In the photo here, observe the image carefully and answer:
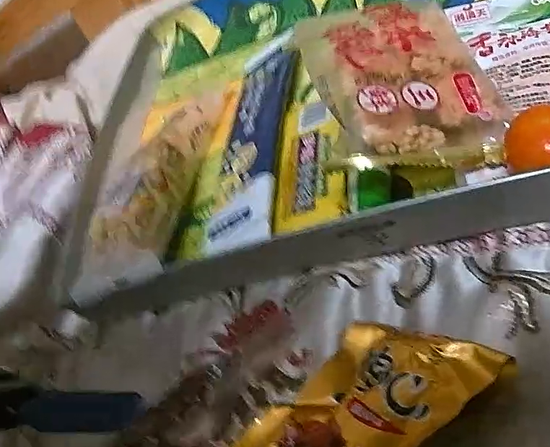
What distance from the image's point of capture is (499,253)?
190 mm

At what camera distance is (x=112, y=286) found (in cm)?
25.2

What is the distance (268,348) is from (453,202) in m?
0.090

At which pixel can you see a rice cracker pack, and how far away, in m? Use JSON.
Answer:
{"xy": [395, 71], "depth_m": 0.220}

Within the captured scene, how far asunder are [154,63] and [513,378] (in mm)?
358

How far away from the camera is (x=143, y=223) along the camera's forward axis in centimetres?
25.7

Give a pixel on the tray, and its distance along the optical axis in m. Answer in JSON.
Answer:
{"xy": [425, 223], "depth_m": 0.199}

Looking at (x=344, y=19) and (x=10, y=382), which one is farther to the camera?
(x=344, y=19)

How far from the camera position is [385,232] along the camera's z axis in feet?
0.679

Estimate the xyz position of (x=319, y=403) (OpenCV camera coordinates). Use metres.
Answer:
(0.014, 0.058, 0.167)

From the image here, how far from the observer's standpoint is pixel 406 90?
0.215 m

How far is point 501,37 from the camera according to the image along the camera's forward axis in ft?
0.796

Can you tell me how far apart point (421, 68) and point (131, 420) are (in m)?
0.193

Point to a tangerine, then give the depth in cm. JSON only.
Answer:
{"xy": [548, 135], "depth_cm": 17.1}

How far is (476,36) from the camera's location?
25.2 cm

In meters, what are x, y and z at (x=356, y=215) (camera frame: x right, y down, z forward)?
(0.030, -0.003, 0.203)

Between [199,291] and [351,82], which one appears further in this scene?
[199,291]

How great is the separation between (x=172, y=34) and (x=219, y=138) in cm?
14.4

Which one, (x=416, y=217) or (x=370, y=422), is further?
(x=416, y=217)

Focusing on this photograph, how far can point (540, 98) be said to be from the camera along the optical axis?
21.4 centimetres
